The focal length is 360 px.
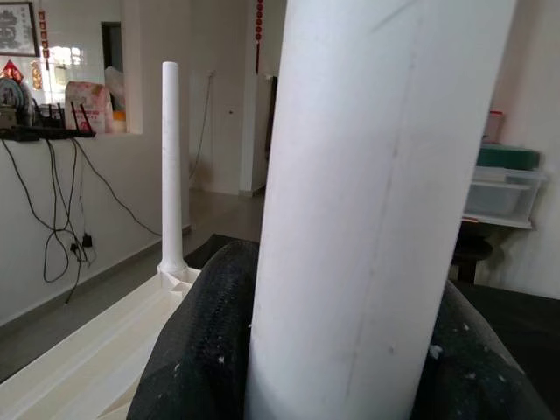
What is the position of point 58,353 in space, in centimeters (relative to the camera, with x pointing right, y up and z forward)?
(-26.1, -17.2, 41.8)

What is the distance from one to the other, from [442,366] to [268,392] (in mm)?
30

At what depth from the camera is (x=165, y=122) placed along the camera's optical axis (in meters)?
0.546

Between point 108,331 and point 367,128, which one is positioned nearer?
point 367,128

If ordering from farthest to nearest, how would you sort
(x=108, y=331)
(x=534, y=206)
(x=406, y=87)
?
(x=534, y=206) > (x=108, y=331) > (x=406, y=87)

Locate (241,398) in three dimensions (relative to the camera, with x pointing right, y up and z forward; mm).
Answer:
(-7, -33, 61)

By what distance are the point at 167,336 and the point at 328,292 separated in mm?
30

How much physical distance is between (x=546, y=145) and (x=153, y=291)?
983 millimetres

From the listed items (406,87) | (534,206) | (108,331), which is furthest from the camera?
(534,206)

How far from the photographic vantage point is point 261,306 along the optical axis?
0.061 m

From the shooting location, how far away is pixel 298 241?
0.059 metres

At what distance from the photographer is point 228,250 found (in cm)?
8.2

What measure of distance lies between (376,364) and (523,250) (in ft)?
3.508

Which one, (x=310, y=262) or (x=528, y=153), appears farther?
(x=528, y=153)

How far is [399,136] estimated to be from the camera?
2.27 inches

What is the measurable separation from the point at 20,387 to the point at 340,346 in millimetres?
451

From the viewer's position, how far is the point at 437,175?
0.060 m

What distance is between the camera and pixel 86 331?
1.505 ft

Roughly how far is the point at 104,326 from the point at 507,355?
516 millimetres

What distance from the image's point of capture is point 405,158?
0.192 ft

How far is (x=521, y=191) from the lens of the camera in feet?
2.925

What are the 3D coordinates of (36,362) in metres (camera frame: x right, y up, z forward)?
(-0.273, -0.175, 0.399)
